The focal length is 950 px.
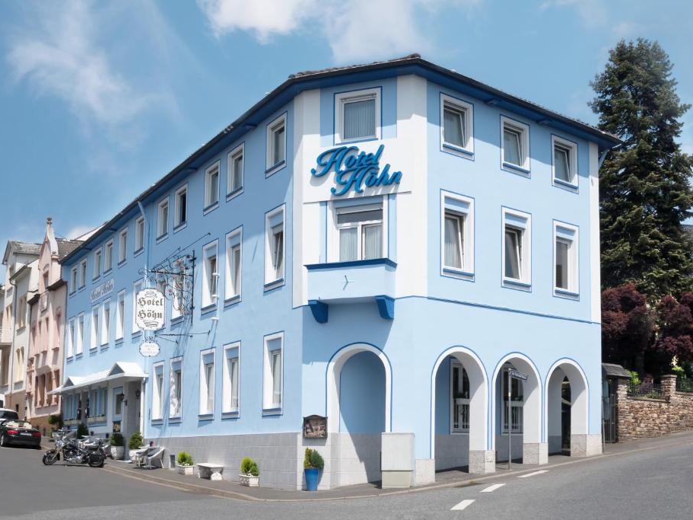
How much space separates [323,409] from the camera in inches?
946

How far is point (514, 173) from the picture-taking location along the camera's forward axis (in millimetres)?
26552

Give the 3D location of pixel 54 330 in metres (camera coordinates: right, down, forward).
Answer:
(-16.31, 3.91, 52.90)

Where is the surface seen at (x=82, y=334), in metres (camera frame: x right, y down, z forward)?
(-13.17, 3.72, 47.29)

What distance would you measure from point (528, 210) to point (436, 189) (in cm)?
375

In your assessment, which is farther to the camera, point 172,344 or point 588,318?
point 172,344

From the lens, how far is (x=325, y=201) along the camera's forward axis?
81.2 ft

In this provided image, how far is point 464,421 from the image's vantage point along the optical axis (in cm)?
2648

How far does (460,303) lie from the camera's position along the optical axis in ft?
79.9

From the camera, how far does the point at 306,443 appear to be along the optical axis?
79.1ft

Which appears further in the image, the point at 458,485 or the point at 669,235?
the point at 669,235

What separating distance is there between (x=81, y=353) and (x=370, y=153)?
27360mm

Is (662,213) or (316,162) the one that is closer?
(316,162)

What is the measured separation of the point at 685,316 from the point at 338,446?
22.4 meters

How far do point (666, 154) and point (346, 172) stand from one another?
25.7 meters

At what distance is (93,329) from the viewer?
45041mm

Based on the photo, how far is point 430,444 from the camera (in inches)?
905

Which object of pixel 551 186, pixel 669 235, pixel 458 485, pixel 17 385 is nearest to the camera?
pixel 458 485

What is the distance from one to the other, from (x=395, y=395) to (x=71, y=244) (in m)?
39.2

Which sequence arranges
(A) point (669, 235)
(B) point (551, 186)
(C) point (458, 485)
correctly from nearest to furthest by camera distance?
(C) point (458, 485) < (B) point (551, 186) < (A) point (669, 235)

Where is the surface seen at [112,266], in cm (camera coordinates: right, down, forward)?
(-1066, 31, 4314)

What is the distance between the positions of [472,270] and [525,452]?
5.24m

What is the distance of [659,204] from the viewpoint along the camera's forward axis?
1757 inches
